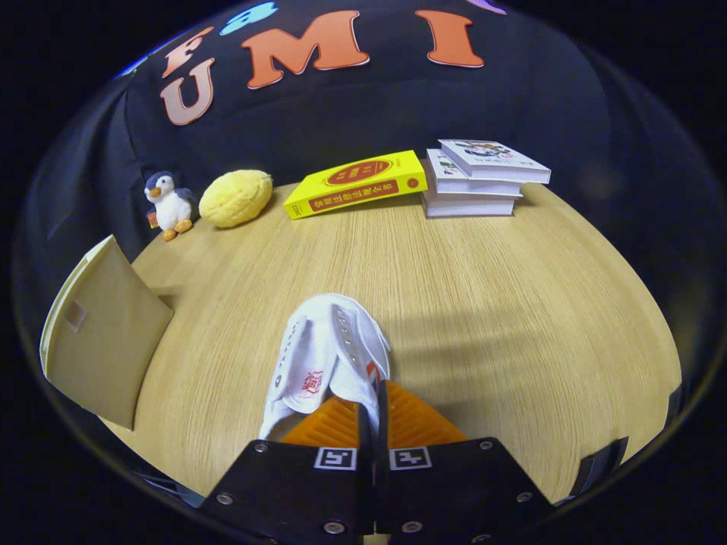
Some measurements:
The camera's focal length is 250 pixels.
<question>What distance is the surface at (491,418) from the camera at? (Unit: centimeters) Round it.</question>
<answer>15 cm</answer>
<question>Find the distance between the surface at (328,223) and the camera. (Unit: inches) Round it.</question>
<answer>16 in</answer>
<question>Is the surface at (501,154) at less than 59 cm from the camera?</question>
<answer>yes</answer>
